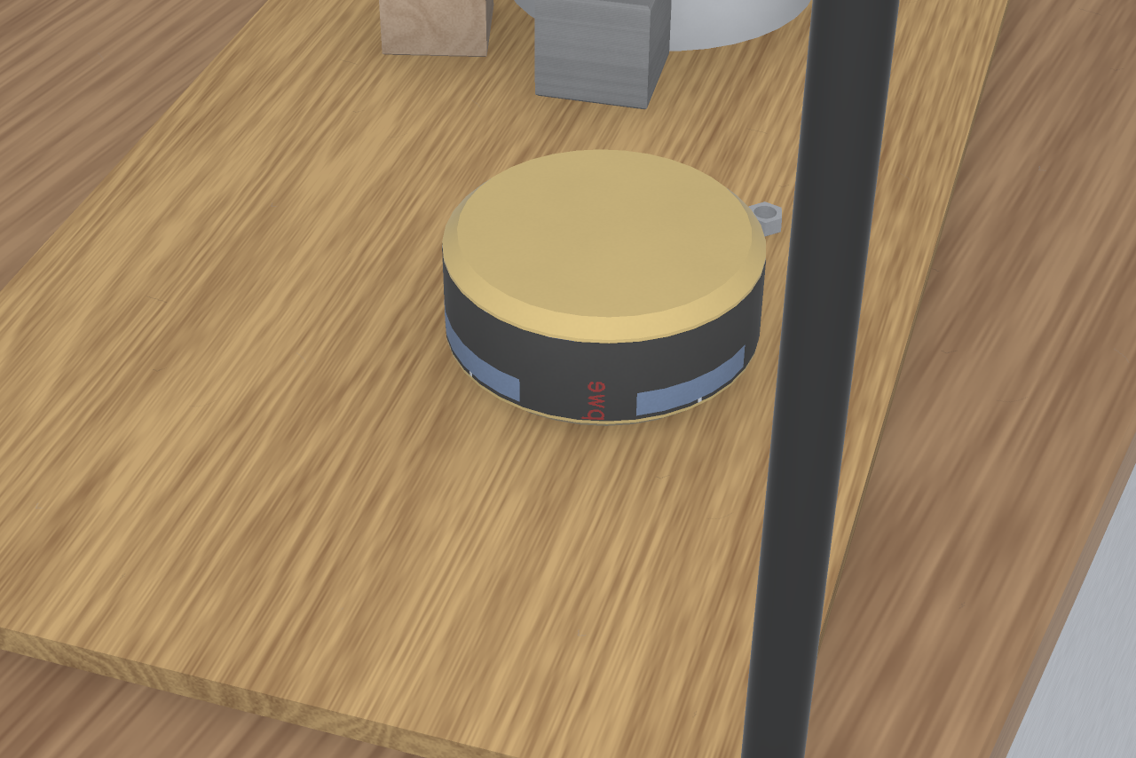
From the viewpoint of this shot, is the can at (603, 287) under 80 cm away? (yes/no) Yes
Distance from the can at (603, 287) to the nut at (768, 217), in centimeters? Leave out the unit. 10.2
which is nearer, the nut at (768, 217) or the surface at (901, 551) surface at (901, 551)
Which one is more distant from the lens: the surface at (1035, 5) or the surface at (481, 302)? surface at (1035, 5)
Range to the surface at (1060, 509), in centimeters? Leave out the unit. 49.0
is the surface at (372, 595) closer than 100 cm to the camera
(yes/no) Yes
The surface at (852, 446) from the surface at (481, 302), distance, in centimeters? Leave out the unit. 10.1
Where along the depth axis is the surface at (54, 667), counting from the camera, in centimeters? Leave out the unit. 44.6
